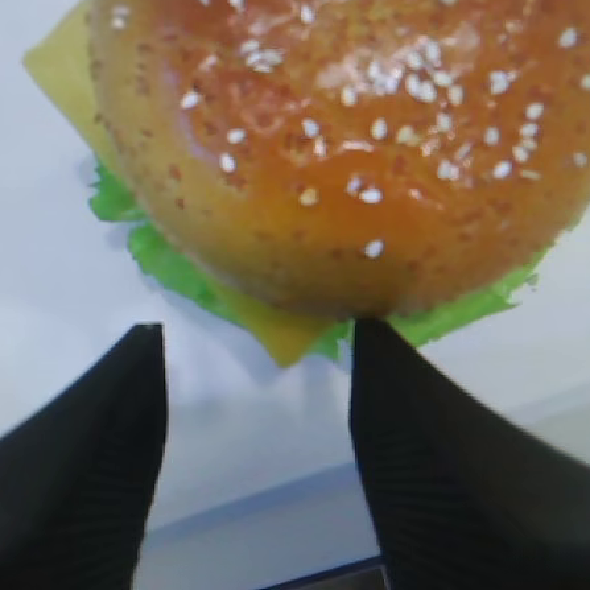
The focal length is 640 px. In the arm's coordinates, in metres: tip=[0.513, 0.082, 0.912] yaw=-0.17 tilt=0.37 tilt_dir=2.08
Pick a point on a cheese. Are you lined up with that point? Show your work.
Cheese: pixel (283, 333)
Spot straight below the gripper: (280, 355)
Gap right in the picture ≈ 0.000 m
Gap up in the picture ≈ 0.005 m
Picture right, in the arm's axes = (cos(yaw), sin(yaw)) = (cos(-0.17), sin(-0.17)) = (0.986, -0.169)
Picture up, in the arm's axes = (-sin(yaw), cos(yaw)) = (0.169, 0.986)
Move = gap right × picture right + gap up × picture up = 0.000 × (0.986, -0.169) + 0.005 × (0.169, 0.986) = (0.001, 0.005) m
Goal = tip + move = (0.513, 0.082) + (0.001, 0.005) = (0.514, 0.087) m
Distance to move = √(0.001² + 0.005²) = 0.005 m
Lined up (within 0.02 m)? 0.005 < 0.02, so yes
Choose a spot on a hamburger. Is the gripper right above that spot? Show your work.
Hamburger: pixel (374, 130)
Spot straight below the gripper: (280, 355)
Gap right in the picture ≈ 0.021 m
Gap up in the picture ≈ 0.046 m
Picture right, in the arm's axes = (cos(yaw), sin(yaw)) = (cos(-0.17), sin(-0.17)) = (0.986, -0.169)
Picture up, in the arm's axes = (-sin(yaw), cos(yaw)) = (0.169, 0.986)
Move = gap right × picture right + gap up × picture up = 0.021 × (0.986, -0.169) + 0.046 × (0.169, 0.986) = (0.028, 0.042) m
Goal = tip + move = (0.513, 0.082) + (0.028, 0.042) = (0.541, 0.124) m
Distance to move = √(0.028² + 0.042²) = 0.050 m
Lined up (within 0.02 m)? 0.050 ≥ 0.02, so no
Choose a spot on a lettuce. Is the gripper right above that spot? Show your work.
Lettuce: pixel (161, 263)
Spot straight below the gripper: (280, 355)
Gap right in the picture ≈ -0.032 m
Gap up in the picture ≈ 0.019 m
Picture right, in the arm's axes = (cos(yaw), sin(yaw)) = (cos(-0.17), sin(-0.17)) = (0.986, -0.169)
Picture up, in the arm's axes = (-sin(yaw), cos(yaw)) = (0.169, 0.986)
Move = gap right × picture right + gap up × picture up = -0.032 × (0.986, -0.169) + 0.019 × (0.169, 0.986) = (-0.028, 0.024) m
Goal = tip + move = (0.513, 0.082) + (-0.028, 0.024) = (0.485, 0.106) m
Distance to move = √((-0.028)² + 0.024²) = 0.037 m
Lined up (within 0.02 m)? 0.037 ≥ 0.02, so no
